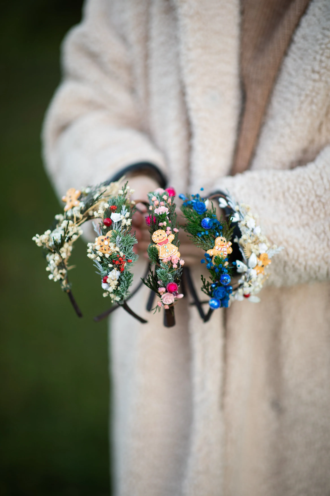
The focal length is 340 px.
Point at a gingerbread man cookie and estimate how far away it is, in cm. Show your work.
Pixel: (165, 244)
Edges: (156, 230), (176, 256)
Size in pixels = √((176 − 156)² + (256 − 230)²) = 33 px
Physical size ≈ 4.2 cm
Distance from the camera = focal length × physical size ÷ size in pixels = 340 × 4.2 ÷ 33 = 43.3 cm
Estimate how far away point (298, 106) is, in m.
0.63
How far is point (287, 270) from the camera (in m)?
0.60
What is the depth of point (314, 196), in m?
0.59
